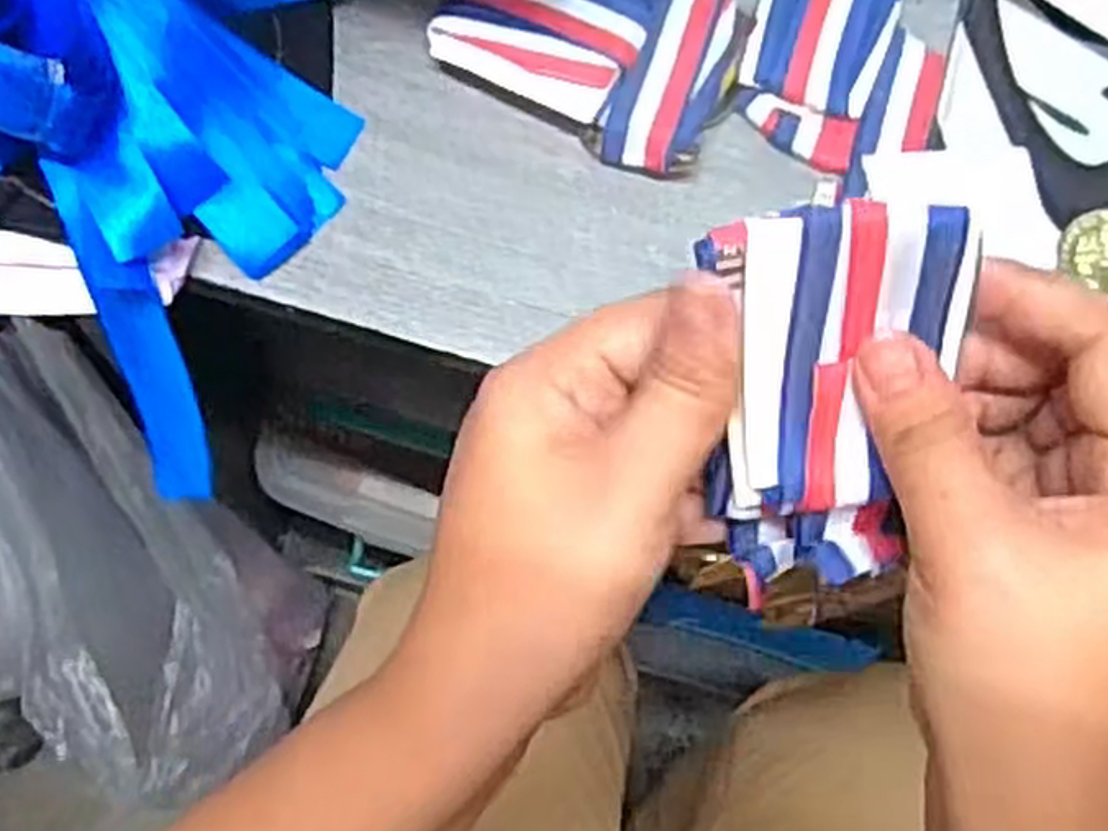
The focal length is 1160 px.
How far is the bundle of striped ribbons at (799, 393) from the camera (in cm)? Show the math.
Endpoints: (817, 205), (817, 623)
True size ≈ 10.1 cm
Apparent size = 623 - 205 = 418 px
Distance from the camera = focal length * true size / apparent size = 1160 * 10.1 / 418 = 28.0 cm
